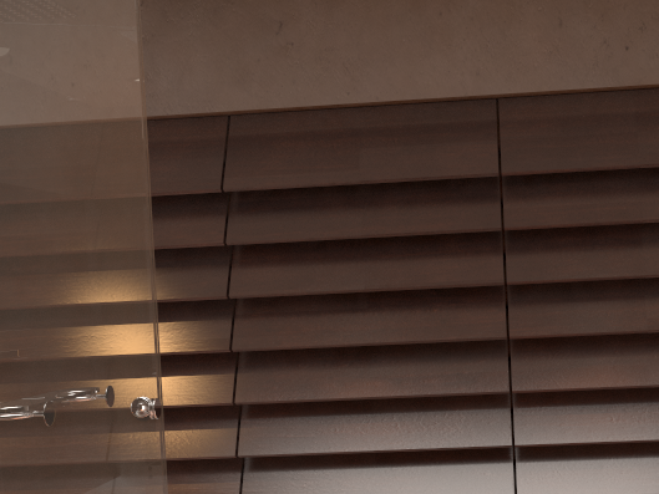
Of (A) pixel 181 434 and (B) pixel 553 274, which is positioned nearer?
(B) pixel 553 274

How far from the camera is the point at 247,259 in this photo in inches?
158

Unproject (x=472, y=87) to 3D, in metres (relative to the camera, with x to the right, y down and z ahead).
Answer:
(0.51, -0.56, 3.91)

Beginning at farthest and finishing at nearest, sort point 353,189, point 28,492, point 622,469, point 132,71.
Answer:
point 353,189
point 622,469
point 132,71
point 28,492

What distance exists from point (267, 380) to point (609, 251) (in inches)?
51.0

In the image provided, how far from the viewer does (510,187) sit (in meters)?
3.88

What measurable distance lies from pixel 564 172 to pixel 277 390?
1269 millimetres

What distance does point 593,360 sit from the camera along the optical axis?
3.78 m

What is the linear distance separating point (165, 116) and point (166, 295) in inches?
25.9

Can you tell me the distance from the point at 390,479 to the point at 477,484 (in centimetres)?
31

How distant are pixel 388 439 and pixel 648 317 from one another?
3.30ft

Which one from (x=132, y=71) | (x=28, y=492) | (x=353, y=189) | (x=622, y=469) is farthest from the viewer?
(x=353, y=189)

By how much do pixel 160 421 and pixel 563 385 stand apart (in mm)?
1791

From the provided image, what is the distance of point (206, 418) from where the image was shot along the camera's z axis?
4.03m

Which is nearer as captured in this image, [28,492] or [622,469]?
[28,492]

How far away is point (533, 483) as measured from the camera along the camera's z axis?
149 inches

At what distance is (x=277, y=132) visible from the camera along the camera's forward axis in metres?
4.06

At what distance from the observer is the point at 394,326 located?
3.88 metres

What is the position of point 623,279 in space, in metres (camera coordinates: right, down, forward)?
(1.03, 0.11, 3.82)

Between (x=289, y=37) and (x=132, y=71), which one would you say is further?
(x=289, y=37)

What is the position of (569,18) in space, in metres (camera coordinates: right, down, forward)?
(0.84, -0.80, 3.86)

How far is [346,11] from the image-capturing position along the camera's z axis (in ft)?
13.1

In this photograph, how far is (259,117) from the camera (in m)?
4.11
